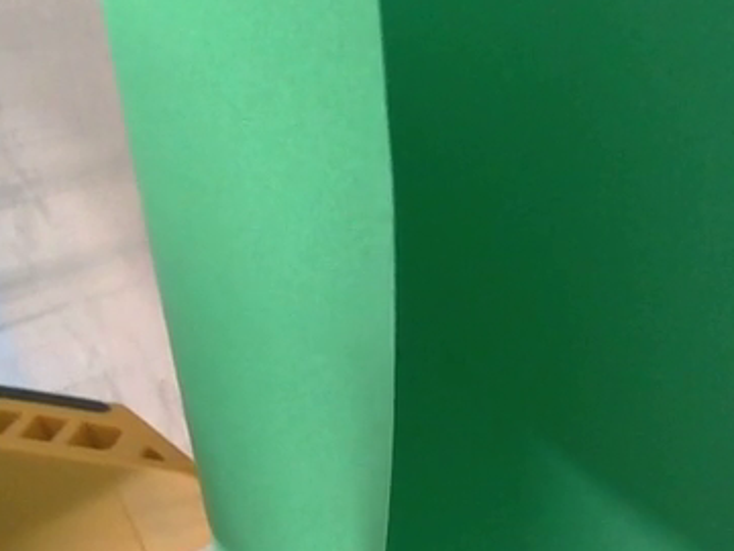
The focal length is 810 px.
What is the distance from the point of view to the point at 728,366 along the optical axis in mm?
77

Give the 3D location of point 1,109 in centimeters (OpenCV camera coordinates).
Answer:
(-16.1, -7.3, 36.0)

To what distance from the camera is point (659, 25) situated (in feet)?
0.232

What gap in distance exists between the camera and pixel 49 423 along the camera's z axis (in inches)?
7.07

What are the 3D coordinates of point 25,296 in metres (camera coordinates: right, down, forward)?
(-0.202, 0.013, 0.476)

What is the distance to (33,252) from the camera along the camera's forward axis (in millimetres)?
400

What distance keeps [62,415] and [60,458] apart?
18 mm

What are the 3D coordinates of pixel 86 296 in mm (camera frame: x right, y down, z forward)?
(-115, 9, 328)

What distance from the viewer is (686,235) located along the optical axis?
7.6 centimetres

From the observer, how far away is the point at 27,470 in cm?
16.7

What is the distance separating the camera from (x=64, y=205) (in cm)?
30.9

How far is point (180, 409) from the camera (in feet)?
0.852

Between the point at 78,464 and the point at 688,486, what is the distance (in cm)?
12.6

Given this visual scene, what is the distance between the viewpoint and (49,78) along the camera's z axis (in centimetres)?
27.1
